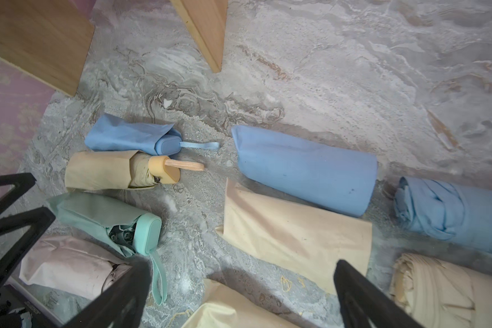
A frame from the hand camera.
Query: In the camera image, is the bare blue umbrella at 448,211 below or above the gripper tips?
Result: Above
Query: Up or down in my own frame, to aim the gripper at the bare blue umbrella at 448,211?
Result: Down
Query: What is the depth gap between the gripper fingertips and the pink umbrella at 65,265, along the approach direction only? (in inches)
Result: 4.7 inches
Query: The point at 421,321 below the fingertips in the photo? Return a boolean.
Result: True
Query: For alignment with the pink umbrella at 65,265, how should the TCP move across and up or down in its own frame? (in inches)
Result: 10.0 inches left / 6.2 inches down
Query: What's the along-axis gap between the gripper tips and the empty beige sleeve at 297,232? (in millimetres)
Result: 92 millimetres
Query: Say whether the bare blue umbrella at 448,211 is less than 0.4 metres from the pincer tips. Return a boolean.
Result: True
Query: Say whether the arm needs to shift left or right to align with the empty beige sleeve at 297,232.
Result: Right
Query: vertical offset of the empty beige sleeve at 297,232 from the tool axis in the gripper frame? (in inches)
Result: 2.6 inches down
